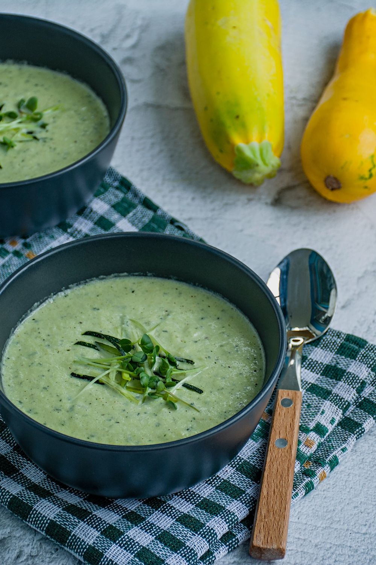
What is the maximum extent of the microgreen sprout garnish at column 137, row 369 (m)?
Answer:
0.068
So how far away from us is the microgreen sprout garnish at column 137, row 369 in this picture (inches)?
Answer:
22.7
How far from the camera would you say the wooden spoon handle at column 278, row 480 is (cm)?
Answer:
57.6
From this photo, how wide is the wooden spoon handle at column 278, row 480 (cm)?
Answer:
1.5
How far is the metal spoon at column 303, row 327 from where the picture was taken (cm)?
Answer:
66.5
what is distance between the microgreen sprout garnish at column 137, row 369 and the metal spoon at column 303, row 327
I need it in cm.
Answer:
13.0
